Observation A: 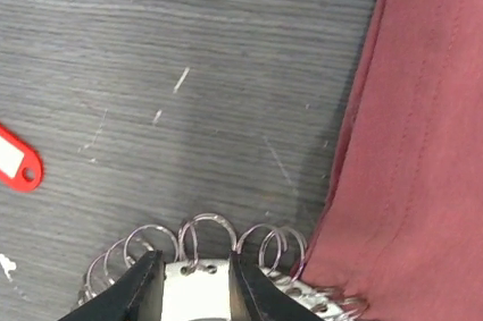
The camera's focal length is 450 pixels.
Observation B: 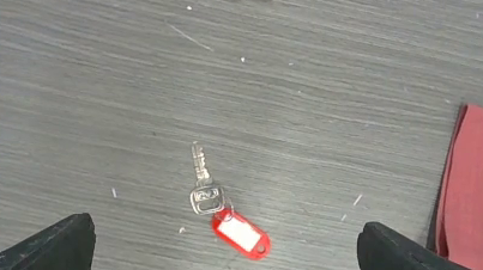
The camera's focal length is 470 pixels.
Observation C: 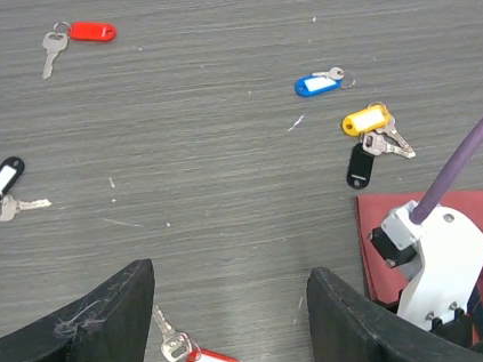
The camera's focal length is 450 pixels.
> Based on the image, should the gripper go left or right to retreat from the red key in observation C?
right
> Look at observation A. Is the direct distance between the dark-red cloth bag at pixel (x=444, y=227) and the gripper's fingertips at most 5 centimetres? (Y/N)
N
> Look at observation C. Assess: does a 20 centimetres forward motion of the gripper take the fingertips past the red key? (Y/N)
N
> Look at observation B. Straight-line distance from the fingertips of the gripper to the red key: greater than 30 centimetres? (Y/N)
N
